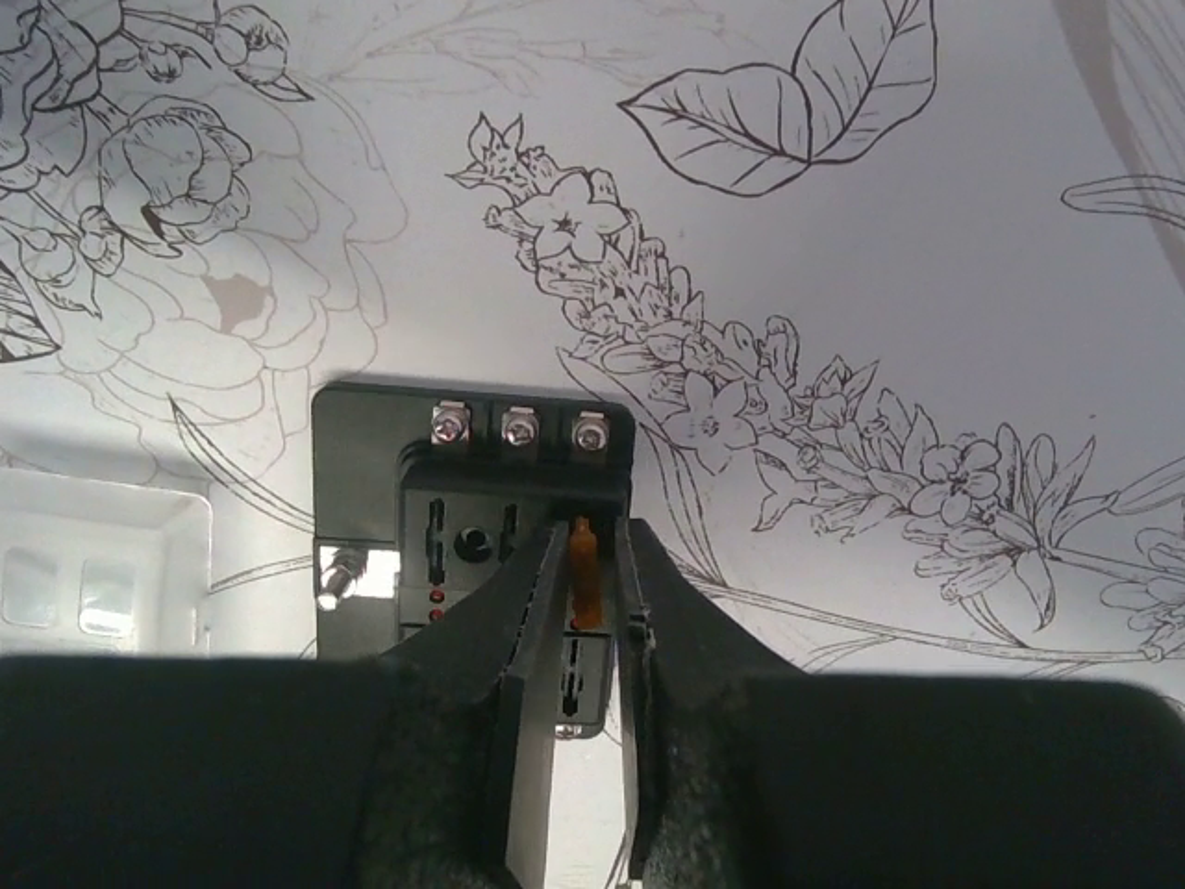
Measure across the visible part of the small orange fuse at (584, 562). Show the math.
Physical size ≈ 2.3 cm
Edge pixels: (582, 517), (588, 628)
Apparent size = √((588 - 582)² + (628 - 517)²) = 111 px
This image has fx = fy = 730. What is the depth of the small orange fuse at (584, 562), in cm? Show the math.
Distance from the camera = focal length × physical size / apparent size = 730 × 2.3 / 111 = 15.1 cm
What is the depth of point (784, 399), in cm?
16.5
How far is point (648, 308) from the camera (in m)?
0.158
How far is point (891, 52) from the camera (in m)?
0.146
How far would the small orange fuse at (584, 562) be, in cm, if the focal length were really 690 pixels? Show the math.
Distance from the camera = focal length × physical size / apparent size = 690 × 2.3 / 111 = 14.3 cm
